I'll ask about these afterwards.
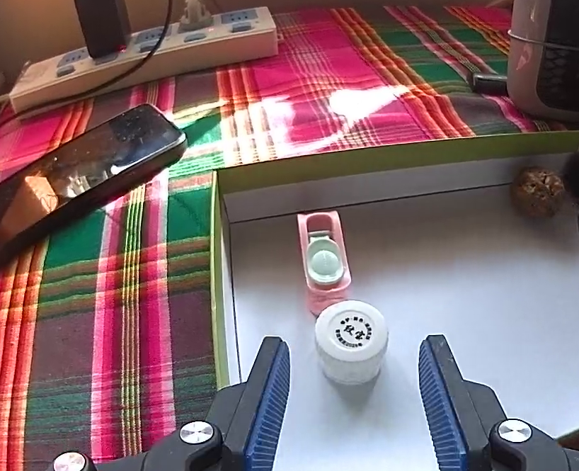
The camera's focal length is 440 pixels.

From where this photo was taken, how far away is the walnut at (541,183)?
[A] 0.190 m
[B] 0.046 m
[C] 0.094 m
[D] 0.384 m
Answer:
[A] 0.190 m
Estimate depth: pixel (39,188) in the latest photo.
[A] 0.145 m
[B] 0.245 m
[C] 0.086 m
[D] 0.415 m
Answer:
[B] 0.245 m
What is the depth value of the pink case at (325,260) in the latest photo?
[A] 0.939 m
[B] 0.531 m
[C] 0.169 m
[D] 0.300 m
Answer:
[C] 0.169 m
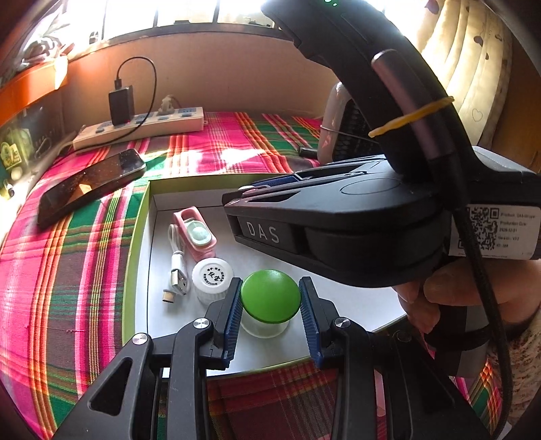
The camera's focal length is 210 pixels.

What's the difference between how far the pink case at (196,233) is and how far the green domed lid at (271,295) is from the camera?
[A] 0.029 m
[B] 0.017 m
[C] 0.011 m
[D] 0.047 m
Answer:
[A] 0.029 m
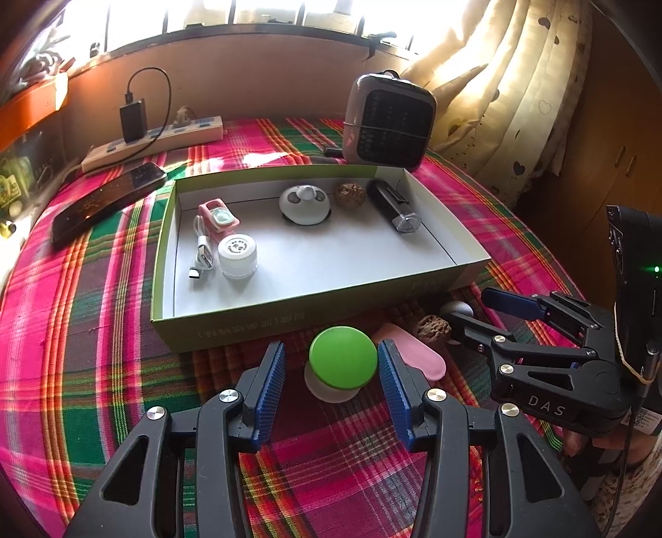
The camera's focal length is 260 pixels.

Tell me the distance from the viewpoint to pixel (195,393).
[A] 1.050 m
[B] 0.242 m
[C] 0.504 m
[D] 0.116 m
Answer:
[D] 0.116 m
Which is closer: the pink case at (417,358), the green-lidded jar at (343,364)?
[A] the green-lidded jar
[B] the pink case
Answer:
[A] the green-lidded jar
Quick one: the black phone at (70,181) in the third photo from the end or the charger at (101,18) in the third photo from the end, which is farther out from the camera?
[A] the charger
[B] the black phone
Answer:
[A] the charger
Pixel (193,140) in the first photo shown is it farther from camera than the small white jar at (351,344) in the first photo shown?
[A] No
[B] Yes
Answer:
[B] Yes
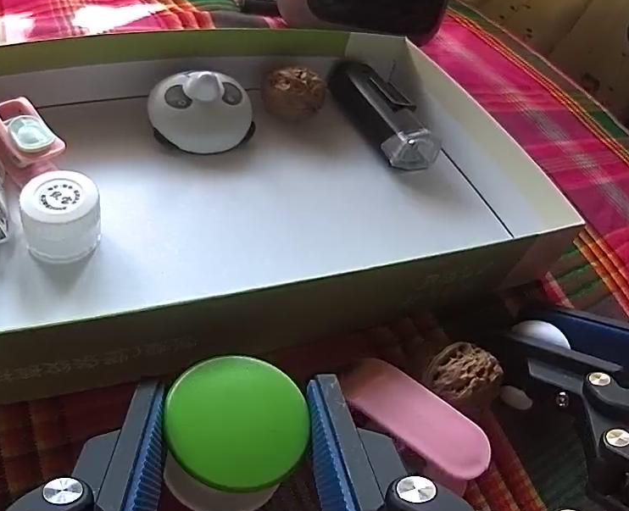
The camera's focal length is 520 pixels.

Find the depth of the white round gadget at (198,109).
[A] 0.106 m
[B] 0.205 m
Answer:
[B] 0.205 m
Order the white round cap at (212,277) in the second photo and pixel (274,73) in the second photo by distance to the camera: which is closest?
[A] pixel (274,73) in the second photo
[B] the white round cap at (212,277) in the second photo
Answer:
[B] the white round cap at (212,277) in the second photo
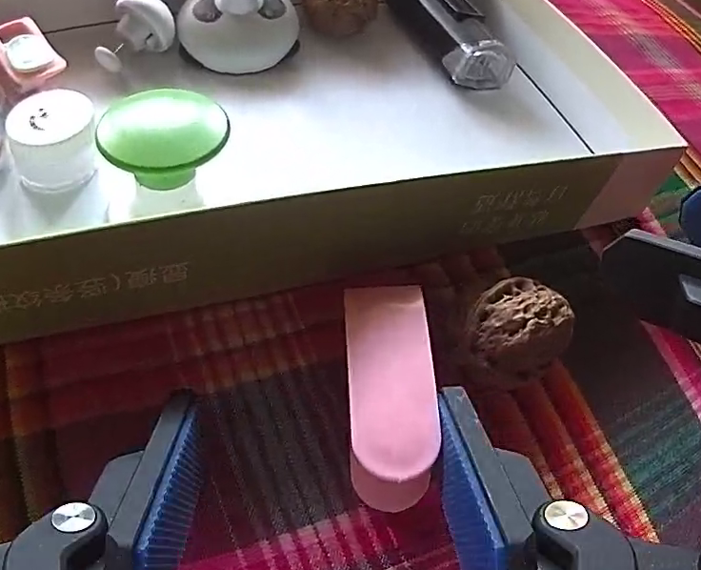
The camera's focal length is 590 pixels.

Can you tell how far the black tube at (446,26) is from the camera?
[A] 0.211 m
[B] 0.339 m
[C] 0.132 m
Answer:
[A] 0.211 m
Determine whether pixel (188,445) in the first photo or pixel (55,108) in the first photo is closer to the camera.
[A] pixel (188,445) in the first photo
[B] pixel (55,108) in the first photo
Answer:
[A] pixel (188,445) in the first photo
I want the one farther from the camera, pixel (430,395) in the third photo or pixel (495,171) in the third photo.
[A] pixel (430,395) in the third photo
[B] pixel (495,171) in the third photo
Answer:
[B] pixel (495,171) in the third photo
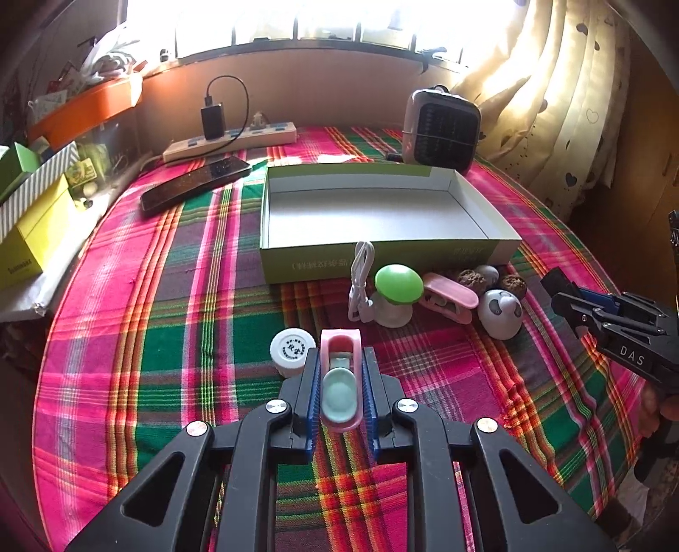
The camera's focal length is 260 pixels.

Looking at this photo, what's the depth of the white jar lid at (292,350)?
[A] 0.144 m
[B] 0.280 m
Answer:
[A] 0.144 m
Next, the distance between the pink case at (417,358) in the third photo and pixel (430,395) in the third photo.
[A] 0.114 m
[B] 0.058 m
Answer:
[B] 0.058 m
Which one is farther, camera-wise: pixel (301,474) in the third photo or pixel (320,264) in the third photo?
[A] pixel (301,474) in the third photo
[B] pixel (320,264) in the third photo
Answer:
[B] pixel (320,264) in the third photo
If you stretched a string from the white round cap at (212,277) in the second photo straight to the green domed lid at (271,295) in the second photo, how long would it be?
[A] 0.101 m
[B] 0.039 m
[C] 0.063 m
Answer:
[B] 0.039 m
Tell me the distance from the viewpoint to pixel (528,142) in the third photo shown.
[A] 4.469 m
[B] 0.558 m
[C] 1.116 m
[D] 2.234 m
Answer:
[B] 0.558 m
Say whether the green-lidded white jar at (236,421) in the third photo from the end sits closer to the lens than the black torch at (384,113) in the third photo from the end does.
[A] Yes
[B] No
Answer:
[A] Yes
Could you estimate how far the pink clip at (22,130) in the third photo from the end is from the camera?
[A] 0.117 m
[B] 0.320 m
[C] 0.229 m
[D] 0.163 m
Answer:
[D] 0.163 m
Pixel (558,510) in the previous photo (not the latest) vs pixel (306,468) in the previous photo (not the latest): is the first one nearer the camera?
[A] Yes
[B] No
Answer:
[A] Yes
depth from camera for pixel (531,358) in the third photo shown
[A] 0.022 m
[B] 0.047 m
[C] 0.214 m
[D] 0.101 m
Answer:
[D] 0.101 m
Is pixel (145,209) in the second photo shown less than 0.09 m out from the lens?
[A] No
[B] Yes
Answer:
[A] No
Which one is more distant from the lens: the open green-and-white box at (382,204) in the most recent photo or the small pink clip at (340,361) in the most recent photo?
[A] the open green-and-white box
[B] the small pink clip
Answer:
[A] the open green-and-white box
